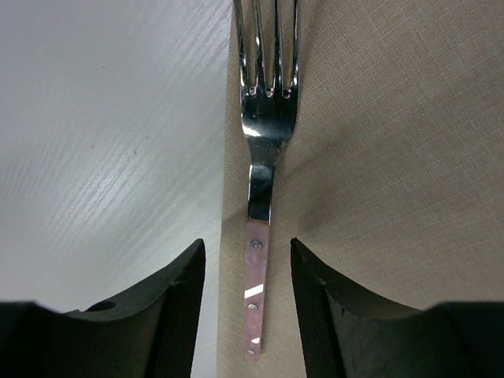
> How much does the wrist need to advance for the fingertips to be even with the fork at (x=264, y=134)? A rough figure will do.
2 cm
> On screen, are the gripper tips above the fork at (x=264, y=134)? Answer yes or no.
no
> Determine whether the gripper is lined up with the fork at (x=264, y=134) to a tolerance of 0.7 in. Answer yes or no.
no
